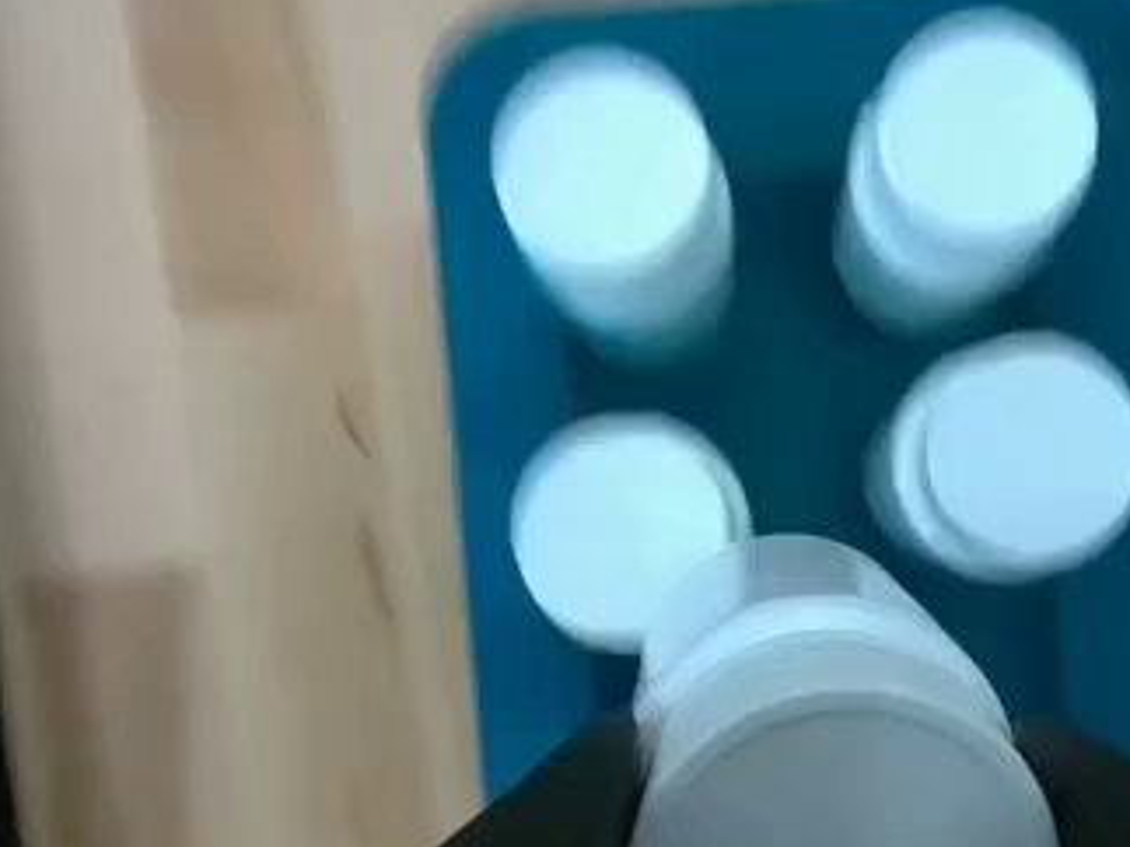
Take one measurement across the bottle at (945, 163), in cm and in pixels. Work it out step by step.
Actual size ≈ 3.7 cm
Opposite edges: (866, 110), (1055, 237)
Size in pixels = √((1055 − 866)² + (237 − 110)²) = 228 px
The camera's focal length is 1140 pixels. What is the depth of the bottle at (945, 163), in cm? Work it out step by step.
Depth = focal length × actual size / size in pixels = 1140 × 3.7 / 228 = 18.5 cm
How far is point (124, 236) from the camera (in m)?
0.258
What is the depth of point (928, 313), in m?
0.231
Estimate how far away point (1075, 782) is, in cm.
9.0
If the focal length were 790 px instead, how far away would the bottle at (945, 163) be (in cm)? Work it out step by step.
Depth = focal length × actual size / size in pixels = 790 × 3.7 / 228 = 12.8 cm
